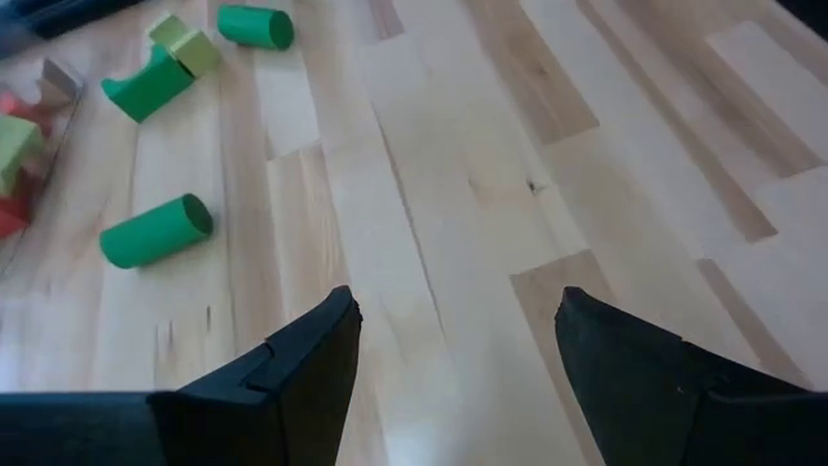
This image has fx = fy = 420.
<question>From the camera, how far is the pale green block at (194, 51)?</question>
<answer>approx. 35.7cm</answer>
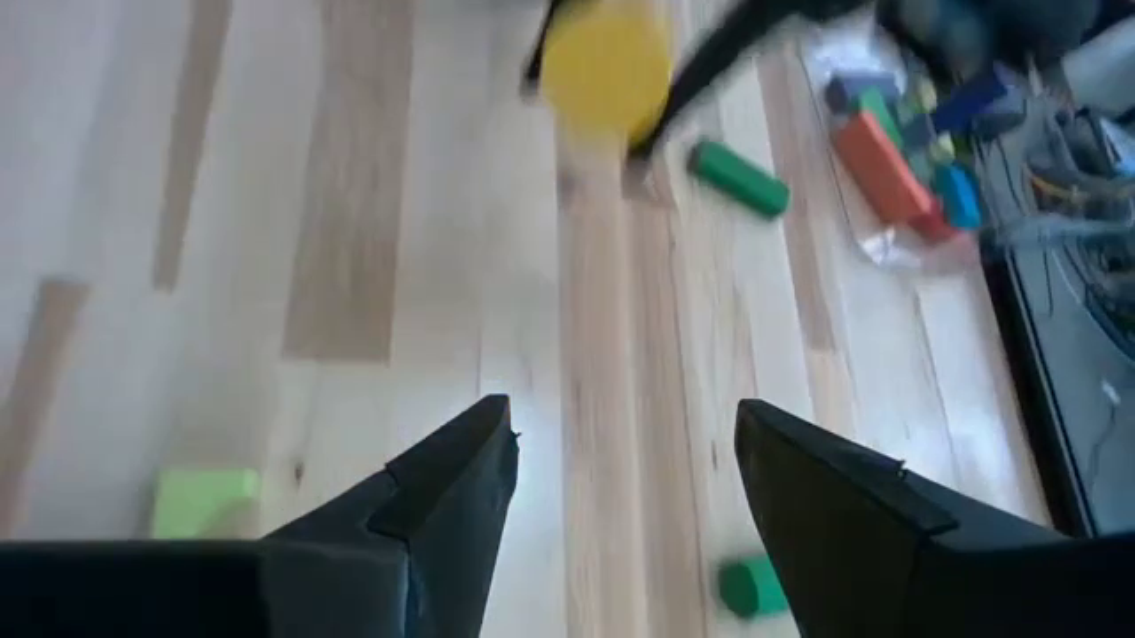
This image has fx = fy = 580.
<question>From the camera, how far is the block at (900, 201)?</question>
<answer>approx. 44.1cm</answer>
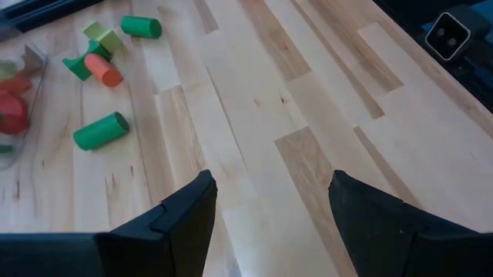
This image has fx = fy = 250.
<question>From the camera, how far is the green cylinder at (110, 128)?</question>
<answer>approx. 32.5cm</answer>
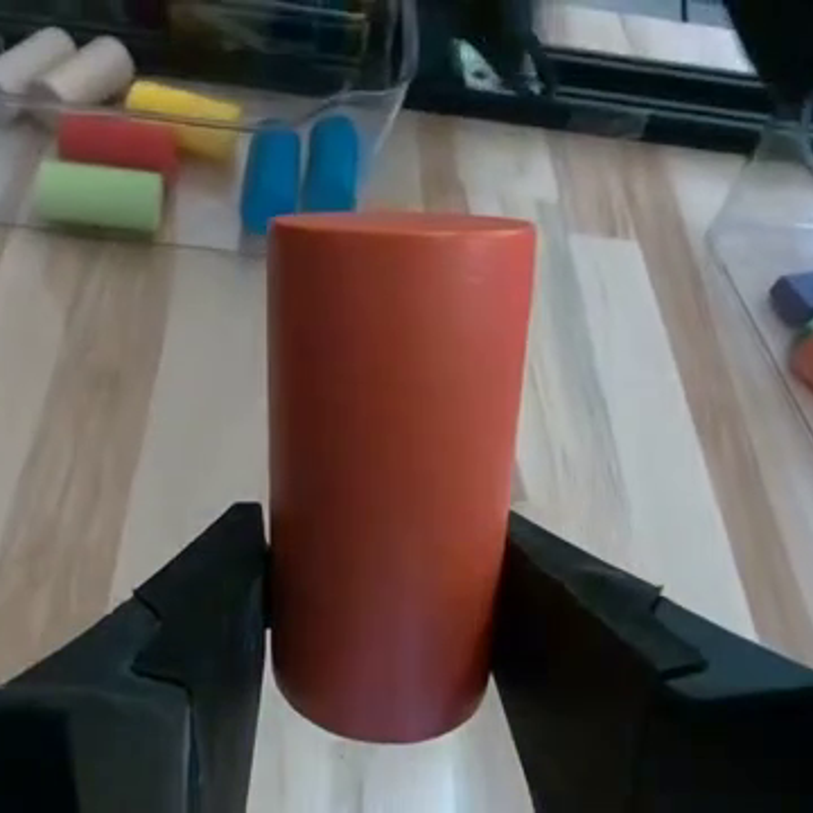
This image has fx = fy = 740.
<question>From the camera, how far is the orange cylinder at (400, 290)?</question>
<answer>approx. 7.0cm</answer>
